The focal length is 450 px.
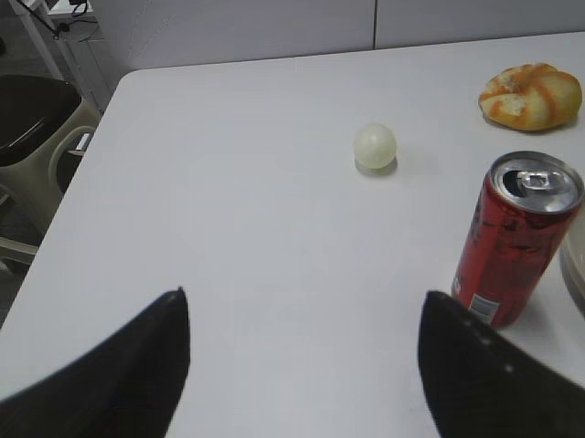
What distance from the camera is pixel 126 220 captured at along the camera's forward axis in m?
0.487

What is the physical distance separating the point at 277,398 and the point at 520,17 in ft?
2.020

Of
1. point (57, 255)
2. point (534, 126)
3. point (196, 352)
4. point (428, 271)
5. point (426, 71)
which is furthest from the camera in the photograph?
point (426, 71)

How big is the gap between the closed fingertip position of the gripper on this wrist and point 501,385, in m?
0.054

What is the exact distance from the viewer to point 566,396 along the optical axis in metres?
0.072

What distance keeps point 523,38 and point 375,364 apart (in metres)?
0.553

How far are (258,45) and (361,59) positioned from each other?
0.155 metres

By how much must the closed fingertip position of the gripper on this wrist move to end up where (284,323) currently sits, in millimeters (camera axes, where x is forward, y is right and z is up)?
(268, -11, -70)

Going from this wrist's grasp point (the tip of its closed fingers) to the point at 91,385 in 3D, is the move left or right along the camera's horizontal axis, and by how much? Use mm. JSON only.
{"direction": "left", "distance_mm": 35}

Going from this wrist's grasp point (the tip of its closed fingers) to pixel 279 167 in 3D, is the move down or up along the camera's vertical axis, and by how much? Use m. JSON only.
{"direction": "up", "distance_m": 0.077}

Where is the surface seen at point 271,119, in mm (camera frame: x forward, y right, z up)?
(588, -32, 112)

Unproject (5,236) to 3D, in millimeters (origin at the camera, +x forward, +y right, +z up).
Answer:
(1406, -901, -98)

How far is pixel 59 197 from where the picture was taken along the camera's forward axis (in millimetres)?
1153

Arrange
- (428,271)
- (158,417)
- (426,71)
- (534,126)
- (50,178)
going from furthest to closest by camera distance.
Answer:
(50,178), (426,71), (534,126), (428,271), (158,417)

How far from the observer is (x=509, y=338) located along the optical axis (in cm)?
36.4

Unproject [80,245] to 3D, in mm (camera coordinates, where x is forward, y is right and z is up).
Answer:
(468, -222, -42)

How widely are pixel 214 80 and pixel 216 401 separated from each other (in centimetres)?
46.3

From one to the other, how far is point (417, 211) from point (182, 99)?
37.0 cm

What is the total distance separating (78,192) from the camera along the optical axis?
0.524 metres

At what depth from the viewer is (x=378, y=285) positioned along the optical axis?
0.407 meters

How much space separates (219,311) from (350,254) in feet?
0.439

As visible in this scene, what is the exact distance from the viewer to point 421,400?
1.107ft

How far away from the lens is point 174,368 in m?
0.106

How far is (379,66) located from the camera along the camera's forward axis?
65.1 centimetres

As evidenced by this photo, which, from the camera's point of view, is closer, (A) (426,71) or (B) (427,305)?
(B) (427,305)

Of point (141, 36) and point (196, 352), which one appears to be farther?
point (141, 36)

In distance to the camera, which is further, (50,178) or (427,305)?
(50,178)
